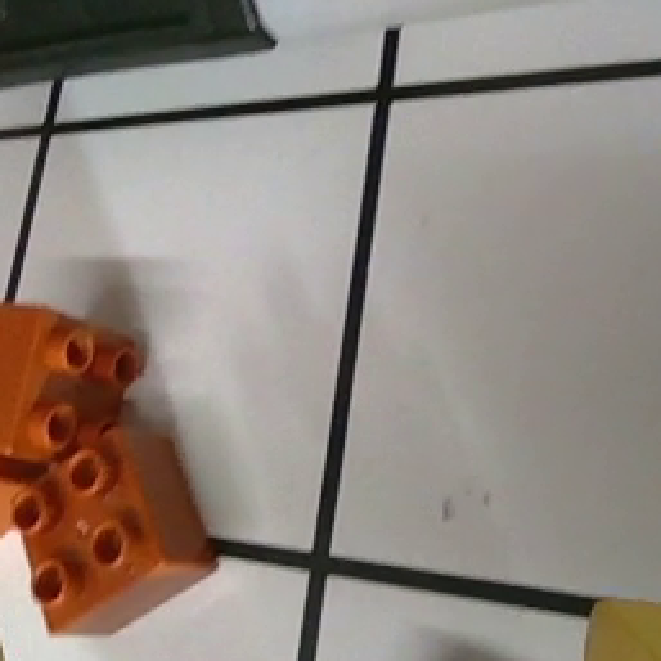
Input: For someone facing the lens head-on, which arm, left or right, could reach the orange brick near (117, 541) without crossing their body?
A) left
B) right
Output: B
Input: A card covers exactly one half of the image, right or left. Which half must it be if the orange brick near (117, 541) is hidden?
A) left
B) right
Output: A
